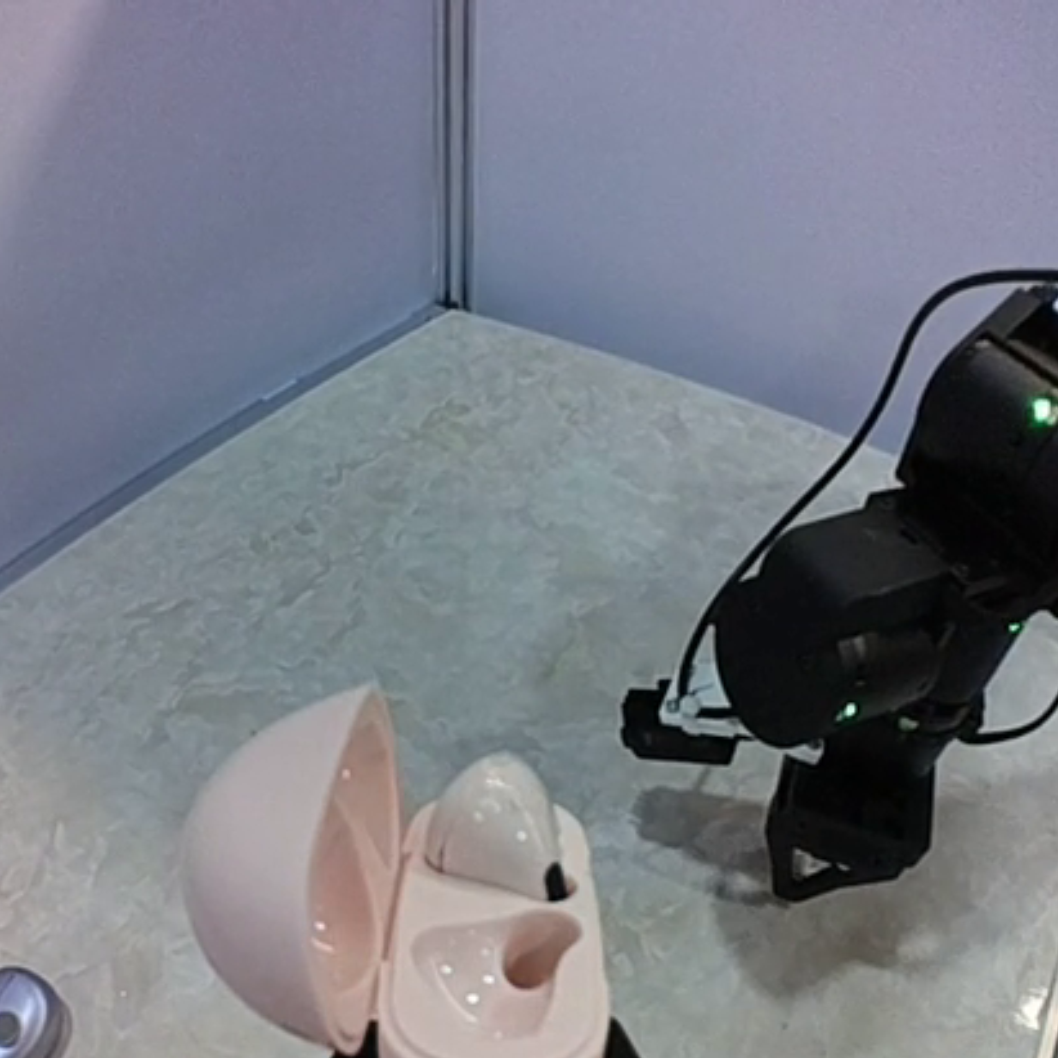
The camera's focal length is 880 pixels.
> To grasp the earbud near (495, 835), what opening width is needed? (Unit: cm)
about 1.3 centimeters
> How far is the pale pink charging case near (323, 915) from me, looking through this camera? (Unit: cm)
about 6.8 centimeters
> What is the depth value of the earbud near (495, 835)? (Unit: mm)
about 86 millimeters
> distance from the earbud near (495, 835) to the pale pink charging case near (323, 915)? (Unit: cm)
about 2.3 centimeters
